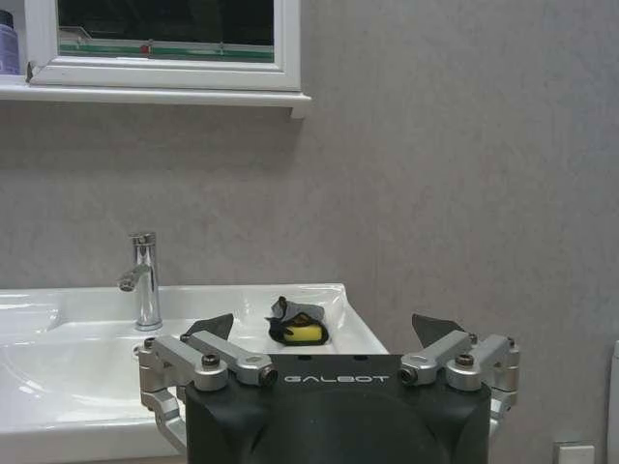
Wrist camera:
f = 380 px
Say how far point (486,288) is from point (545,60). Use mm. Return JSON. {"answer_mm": 547}
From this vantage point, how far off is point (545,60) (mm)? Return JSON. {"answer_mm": 868}
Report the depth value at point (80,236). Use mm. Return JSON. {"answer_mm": 792}
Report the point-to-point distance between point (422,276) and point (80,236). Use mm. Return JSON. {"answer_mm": 752}
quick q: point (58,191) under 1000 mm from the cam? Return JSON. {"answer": true}
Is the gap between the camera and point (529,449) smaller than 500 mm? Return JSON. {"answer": false}
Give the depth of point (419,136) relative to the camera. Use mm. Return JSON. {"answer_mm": 851}
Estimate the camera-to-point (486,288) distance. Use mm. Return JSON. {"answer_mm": 889}
